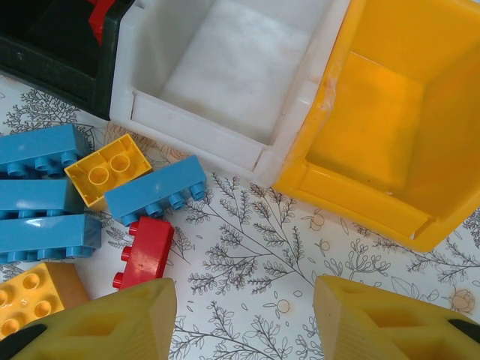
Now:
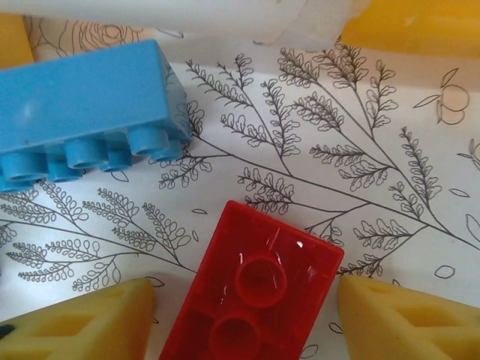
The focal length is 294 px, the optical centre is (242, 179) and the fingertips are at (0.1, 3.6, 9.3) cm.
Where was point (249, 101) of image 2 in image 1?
[233, 196]
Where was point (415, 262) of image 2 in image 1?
[286, 285]
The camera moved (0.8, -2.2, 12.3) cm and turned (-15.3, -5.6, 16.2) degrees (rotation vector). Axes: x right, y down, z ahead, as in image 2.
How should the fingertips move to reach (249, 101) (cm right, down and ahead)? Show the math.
In image 1: (233, 196)
Lens distortion: small
Without the rotation = (233, 196) rotated by (15.3, 5.6, -16.2) degrees = (256, 115)
Parallax in y = 115 - 101 = 14 px
Pixels from centre = 115 - 179 = -64 px
Depth = (focal length * move down - pixels from centre * move ahead) / parallax = (294 * (-2.2) - (-64) * 12.3) / 14 = (-646.8 - (-787.2)) / 14 = 140.4 / 14 = 10.0 cm
Right of the camera = (x - centre x) * depth / focal length = (249 - 242) * 10.0 / 294 = 0.2 cm
Down from the camera = (y - centre y) * depth / focal length = (101 - 179) * 10.0 / 294 = -2.7 cm
Offset = (right, down, depth) - fingertips = (0.2, -2.7, 10.0) - (0.1, 3.6, 9.3) = (0.1, -6.3, 0.7) cm
Between the fingers? no
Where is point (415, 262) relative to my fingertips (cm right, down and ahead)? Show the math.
In image 1: (286, 285)
Lens distortion: small
Without the rotation = (286, 285) rotated by (15.3, 5.6, -16.2) degrees = (329, 185)
Parallax in x = 329 - 415 = -86 px
Pixels from centre = 329 - 242 = 87 px
Depth = (focal length * move right - pixels from centre * move ahead) / parallax = (294 * 0.8 - 87 * 12.3) / (-86) = (235.2 - 1070.1) / (-86) = -834.9 / (-86) = 9.7 cm
Right of the camera = (x - centre x) * depth / focal length = (415 - 242) * 9.7 / 294 = 5.7 cm
Down from the camera = (y - centre y) * depth / focal length = (262 - 179) * 9.7 / 294 = 2.7 cm
Offset = (right, down, depth) - fingertips = (5.7, 2.7, 9.7) - (0.1, 3.6, 9.3) = (5.6, -0.9, 0.4) cm
Between the fingers? no
